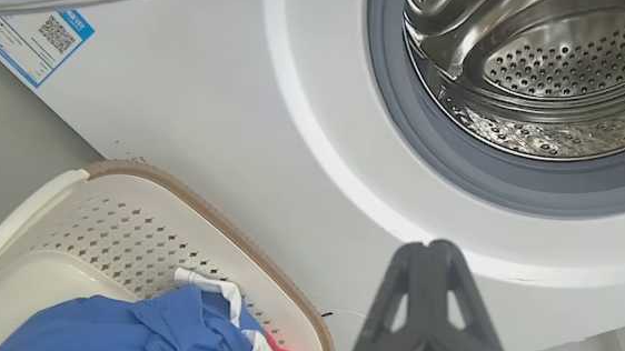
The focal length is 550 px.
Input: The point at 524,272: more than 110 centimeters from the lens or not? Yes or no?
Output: No.
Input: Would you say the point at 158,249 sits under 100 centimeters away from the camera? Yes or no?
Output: Yes.
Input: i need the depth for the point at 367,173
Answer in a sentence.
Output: The camera sees the point at 367,173 at a depth of 53.9 centimeters.
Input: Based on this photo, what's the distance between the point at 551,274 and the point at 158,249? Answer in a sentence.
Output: Measured in 3D, the distance from the point at 551,274 to the point at 158,249 is 38.7 centimeters.
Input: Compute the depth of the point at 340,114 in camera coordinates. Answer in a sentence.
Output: From where the picture was taken, the point at 340,114 is about 51.6 centimeters away.
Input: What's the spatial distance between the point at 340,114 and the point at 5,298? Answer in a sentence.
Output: The distance of the point at 340,114 from the point at 5,298 is about 32.4 centimeters.
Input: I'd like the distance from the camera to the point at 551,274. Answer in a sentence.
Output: The point at 551,274 lies at roughly 52.4 centimeters from the camera.
